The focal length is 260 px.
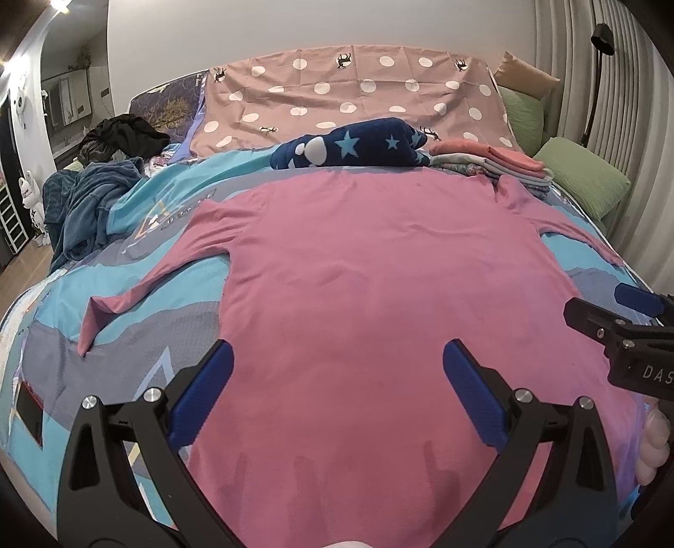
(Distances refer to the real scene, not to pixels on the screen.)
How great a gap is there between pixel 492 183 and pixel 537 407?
465 millimetres

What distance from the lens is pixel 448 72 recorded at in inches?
35.90

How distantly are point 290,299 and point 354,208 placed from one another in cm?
17.1

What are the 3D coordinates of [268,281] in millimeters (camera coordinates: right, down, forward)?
(-63, 13, 233)

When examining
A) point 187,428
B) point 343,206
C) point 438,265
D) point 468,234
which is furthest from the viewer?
point 343,206

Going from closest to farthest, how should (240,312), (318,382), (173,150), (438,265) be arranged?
(318,382)
(240,312)
(438,265)
(173,150)

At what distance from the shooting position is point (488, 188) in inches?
15.23

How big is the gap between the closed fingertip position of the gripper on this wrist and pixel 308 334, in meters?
0.06

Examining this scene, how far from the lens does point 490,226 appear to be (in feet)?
0.98

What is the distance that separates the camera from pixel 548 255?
251 millimetres

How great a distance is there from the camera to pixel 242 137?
82.9 cm

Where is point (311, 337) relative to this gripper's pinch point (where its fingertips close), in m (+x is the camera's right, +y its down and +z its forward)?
(-0.018, 0.015, 0.054)

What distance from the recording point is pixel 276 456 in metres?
0.12

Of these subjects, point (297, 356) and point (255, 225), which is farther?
point (255, 225)

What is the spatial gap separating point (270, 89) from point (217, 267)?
1.04m

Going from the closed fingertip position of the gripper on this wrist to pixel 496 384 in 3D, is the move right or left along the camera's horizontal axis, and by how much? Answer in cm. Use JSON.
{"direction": "right", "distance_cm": 5.7}

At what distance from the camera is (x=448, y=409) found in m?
0.14

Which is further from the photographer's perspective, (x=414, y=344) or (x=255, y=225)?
(x=255, y=225)

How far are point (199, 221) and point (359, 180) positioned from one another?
10.41 inches

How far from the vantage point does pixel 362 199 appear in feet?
1.16

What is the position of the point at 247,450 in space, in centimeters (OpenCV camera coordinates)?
(-5.4, 11.0, 12.1)

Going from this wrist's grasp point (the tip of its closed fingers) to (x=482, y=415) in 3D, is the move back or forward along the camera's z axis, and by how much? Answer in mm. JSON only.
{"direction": "back", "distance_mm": 62}

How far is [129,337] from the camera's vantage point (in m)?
0.22

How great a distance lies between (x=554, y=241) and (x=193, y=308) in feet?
1.58

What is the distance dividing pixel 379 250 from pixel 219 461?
0.23 metres

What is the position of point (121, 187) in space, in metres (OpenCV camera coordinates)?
(-0.698, -0.262, 0.594)

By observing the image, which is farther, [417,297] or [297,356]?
[417,297]
